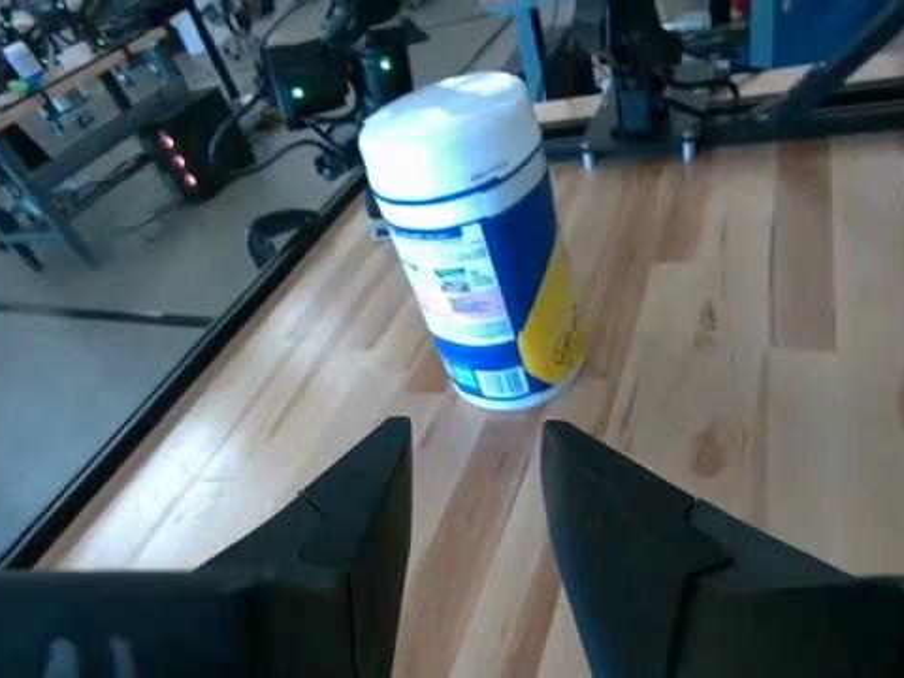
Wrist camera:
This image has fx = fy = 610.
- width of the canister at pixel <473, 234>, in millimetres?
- 104 mm
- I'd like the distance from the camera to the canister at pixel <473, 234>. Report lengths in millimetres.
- 354 mm
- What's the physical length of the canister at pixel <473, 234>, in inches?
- 9.0 in
